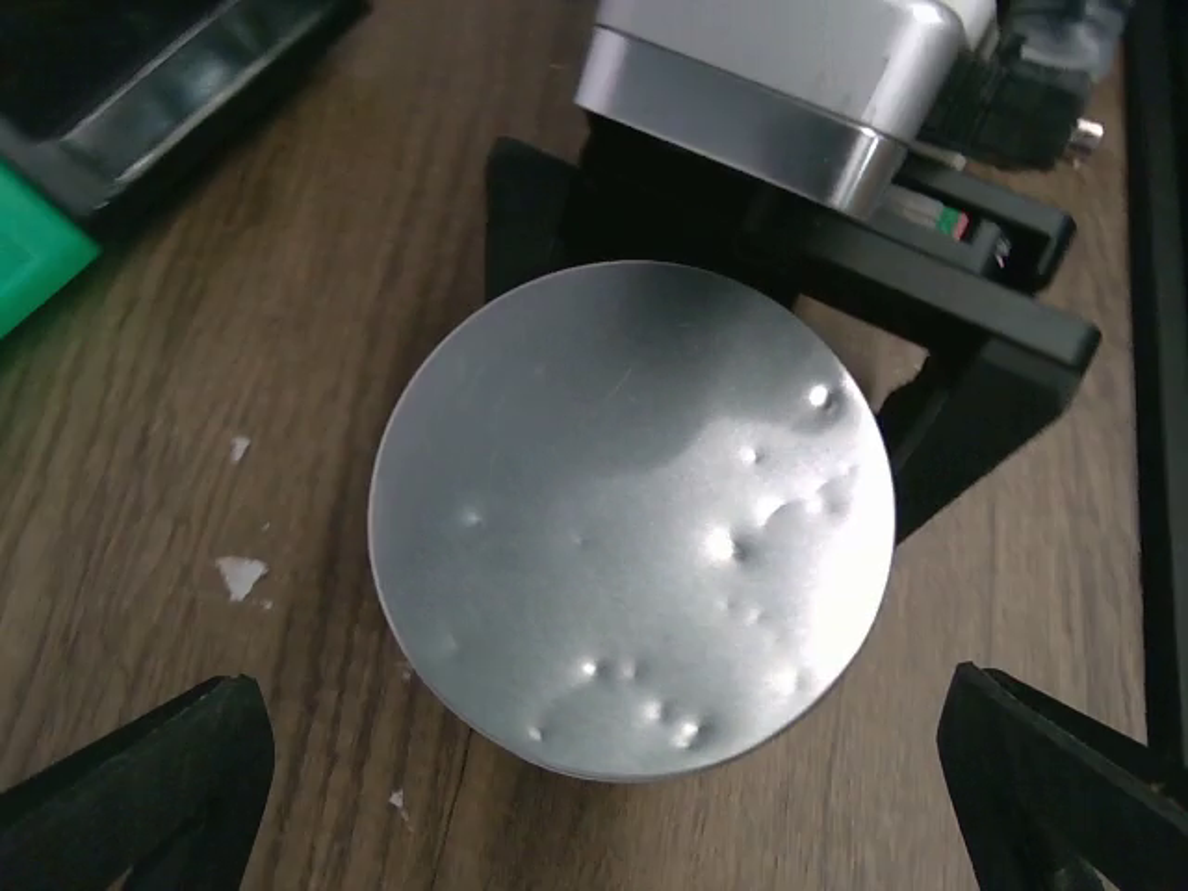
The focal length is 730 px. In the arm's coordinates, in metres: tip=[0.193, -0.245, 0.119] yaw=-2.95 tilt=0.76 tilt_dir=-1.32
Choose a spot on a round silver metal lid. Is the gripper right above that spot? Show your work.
Round silver metal lid: at (633, 529)
Where the gripper would land: (611, 714)
Error right in the image ≈ 0.004 m
Error up in the image ≈ 0.028 m
Image right, in the arm's axes = (cos(yaw), sin(yaw)) = (cos(-2.95), sin(-2.95)) = (-0.982, -0.190)
Image up, in the arm's axes = (-sin(yaw), cos(yaw)) = (0.190, -0.982)
Move = error right * image right + error up * image up = 0.004 * (-0.982, -0.190) + 0.028 * (0.190, -0.982) = (0.001, -0.028) m
New position = tip + move = (0.193, -0.245) + (0.001, -0.028) = (0.194, -0.273) m
Distance to move = sqrt(0.001^2 + (-0.028)^2) = 0.028 m
Lined up (within 0.02 m)? 0.028 >= 0.02, so no
